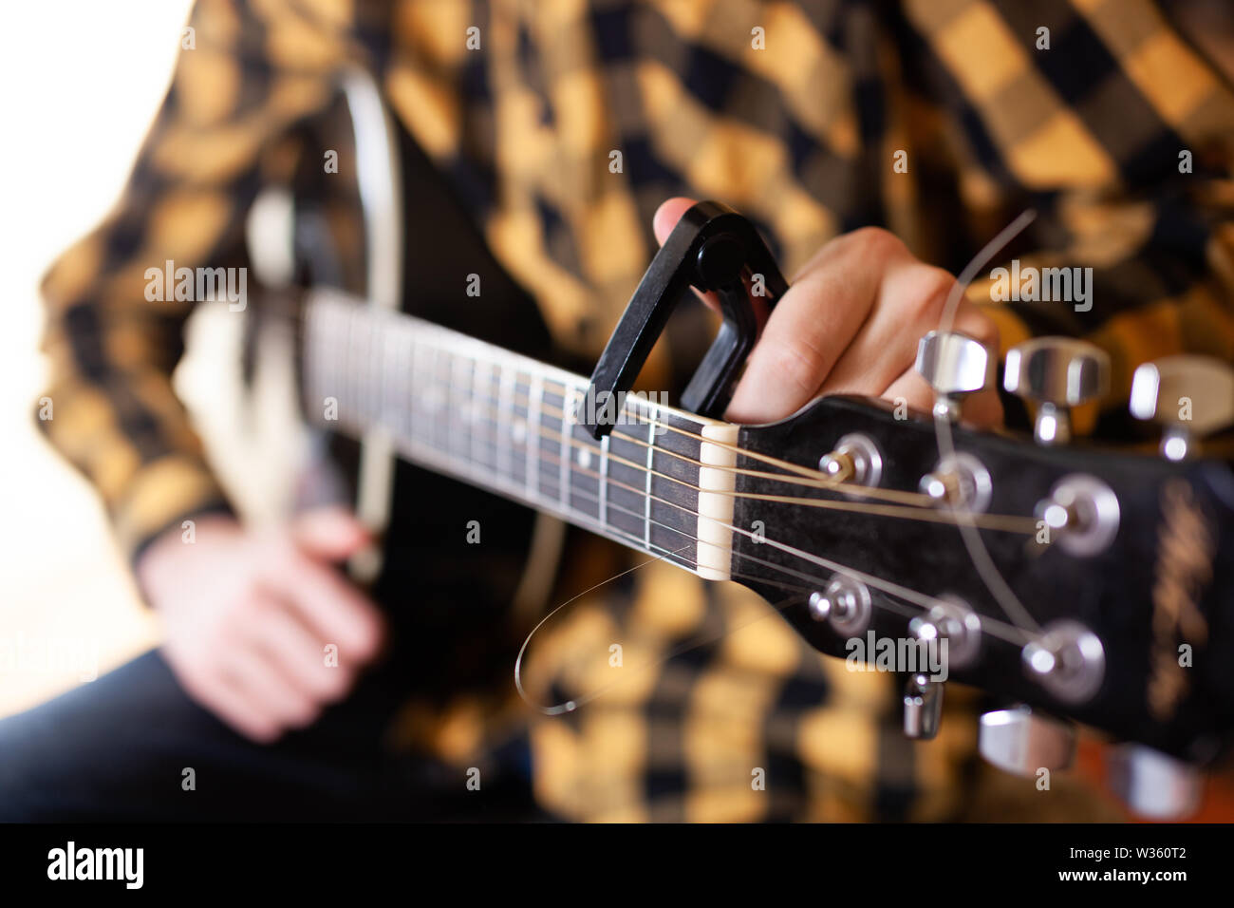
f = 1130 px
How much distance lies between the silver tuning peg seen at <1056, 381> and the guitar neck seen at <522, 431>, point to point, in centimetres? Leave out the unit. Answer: 22.5
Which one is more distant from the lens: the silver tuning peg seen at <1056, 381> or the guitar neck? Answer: guitar neck
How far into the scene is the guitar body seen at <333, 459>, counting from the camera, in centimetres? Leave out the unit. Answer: 62.6
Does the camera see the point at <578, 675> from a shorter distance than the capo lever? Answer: no
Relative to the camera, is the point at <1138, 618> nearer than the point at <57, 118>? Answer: yes
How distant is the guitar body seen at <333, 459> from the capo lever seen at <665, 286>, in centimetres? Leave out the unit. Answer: 35.5
